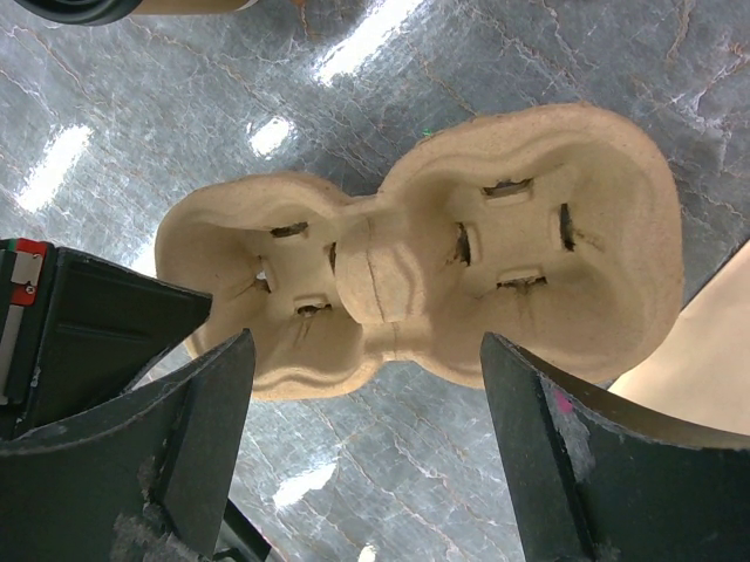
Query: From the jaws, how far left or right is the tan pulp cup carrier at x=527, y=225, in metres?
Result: About 0.070 metres to the right.
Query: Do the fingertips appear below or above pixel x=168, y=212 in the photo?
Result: The fingertips appear below pixel x=168, y=212 in the photo.
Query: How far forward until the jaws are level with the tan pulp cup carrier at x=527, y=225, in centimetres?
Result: Close to 6.7 centimetres.
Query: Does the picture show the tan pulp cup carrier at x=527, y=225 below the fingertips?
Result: No.
